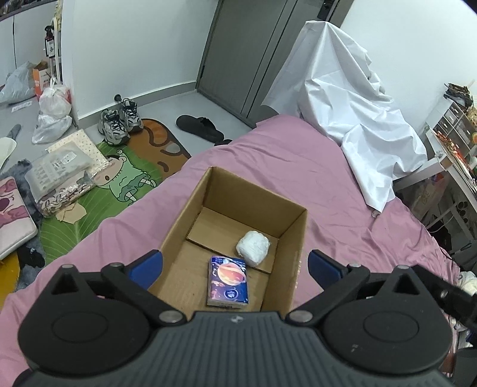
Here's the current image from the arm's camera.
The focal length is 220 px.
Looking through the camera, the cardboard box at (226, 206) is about 34.8 centimetres away.
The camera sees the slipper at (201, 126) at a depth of 114.2 centimetres.
